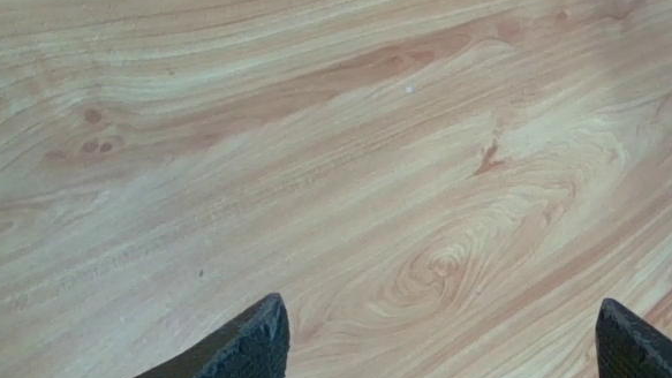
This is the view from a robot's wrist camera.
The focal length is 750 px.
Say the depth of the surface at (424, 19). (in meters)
The surface at (424, 19) has a depth from the camera of 0.367m.
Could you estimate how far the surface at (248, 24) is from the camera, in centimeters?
In this image, the depth of the surface at (248, 24) is roughly 31.3cm.
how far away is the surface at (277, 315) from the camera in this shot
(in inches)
Relative to the camera, the surface at (277, 315) sits at a depth of 5.6in.
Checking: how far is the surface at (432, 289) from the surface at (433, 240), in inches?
From the surface at (432, 289) to the surface at (433, 240) it is 0.9in.
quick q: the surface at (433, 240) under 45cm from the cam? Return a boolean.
True
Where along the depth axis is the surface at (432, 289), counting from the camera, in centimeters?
In this image, the depth of the surface at (432, 289) is roughly 35.2cm.
